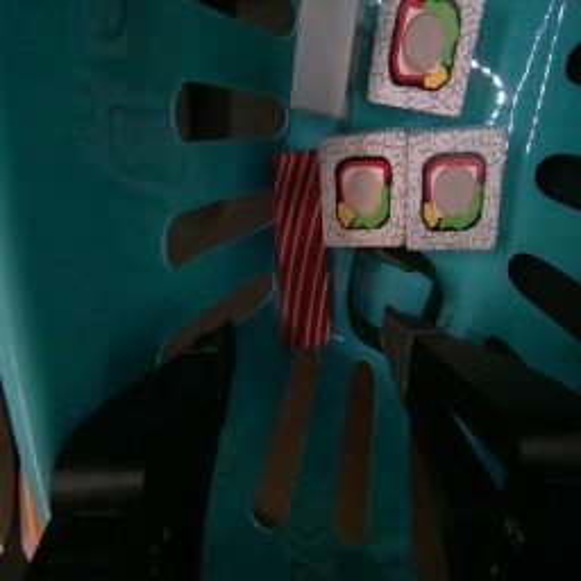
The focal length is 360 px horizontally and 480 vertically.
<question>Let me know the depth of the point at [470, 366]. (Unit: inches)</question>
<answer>I'd say 3.7 in.</answer>
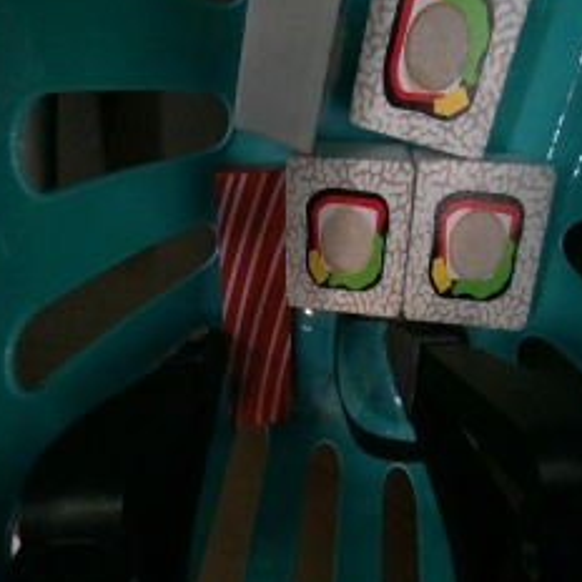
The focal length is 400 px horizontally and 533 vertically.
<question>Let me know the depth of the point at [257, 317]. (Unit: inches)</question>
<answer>I'd say 5.5 in.</answer>
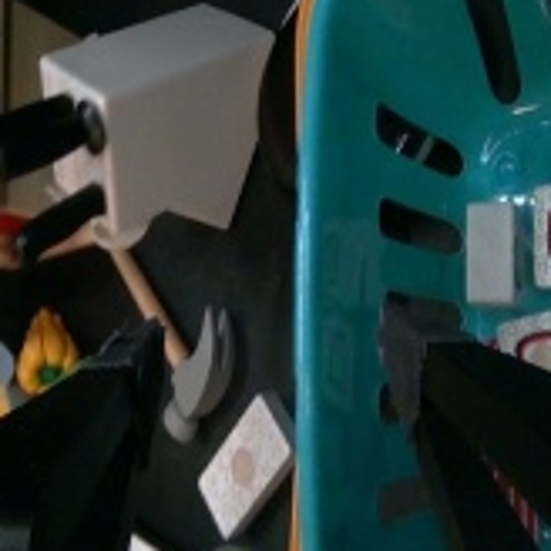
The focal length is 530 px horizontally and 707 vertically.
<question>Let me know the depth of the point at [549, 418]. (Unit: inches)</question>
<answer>I'd say 3.4 in.</answer>
